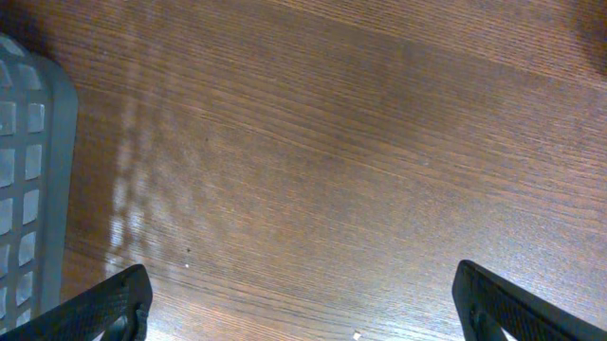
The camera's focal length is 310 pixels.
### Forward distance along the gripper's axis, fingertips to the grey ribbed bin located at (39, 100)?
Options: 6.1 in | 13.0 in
6.1 in

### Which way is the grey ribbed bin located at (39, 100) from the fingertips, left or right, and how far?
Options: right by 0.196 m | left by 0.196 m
left by 0.196 m

